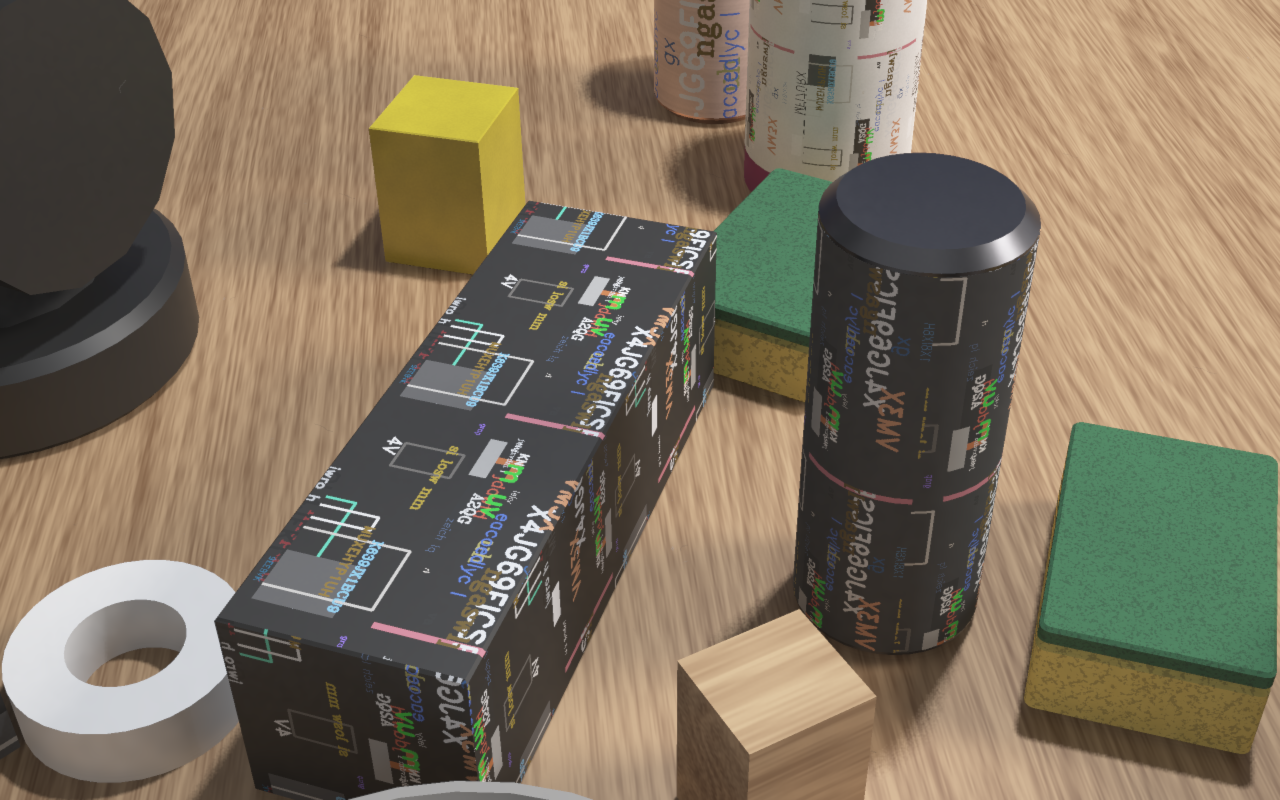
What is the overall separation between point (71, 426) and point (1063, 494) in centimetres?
31.2

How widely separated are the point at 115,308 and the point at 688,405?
191mm

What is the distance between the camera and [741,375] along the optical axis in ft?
1.776

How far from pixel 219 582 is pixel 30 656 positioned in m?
0.052

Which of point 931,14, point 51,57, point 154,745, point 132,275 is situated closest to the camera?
point 154,745

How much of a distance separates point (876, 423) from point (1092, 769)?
110mm

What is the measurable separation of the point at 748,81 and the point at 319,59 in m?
0.230

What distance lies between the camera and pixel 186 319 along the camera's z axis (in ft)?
1.809

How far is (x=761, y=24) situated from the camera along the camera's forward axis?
0.598 metres

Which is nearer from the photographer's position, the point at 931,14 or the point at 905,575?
the point at 905,575

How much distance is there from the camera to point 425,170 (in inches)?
22.70

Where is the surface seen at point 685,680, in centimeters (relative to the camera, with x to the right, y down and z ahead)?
(1.1, 6.6, 37.6)

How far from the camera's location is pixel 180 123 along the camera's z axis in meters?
0.697

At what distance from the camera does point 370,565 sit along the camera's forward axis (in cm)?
38.6

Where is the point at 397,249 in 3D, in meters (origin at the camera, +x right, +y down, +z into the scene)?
(-0.092, -0.057, 0.602)

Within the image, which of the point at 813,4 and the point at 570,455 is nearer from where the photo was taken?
the point at 570,455

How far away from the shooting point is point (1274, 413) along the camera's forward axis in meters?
0.530

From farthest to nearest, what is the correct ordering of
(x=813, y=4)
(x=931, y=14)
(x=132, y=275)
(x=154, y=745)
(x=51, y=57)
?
(x=931, y=14) > (x=813, y=4) > (x=132, y=275) > (x=51, y=57) > (x=154, y=745)

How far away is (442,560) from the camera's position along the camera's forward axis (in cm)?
38.7

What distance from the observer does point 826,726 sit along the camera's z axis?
36.4 cm

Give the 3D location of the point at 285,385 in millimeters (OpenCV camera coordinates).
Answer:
(-122, -5, 547)

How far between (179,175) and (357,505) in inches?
12.16
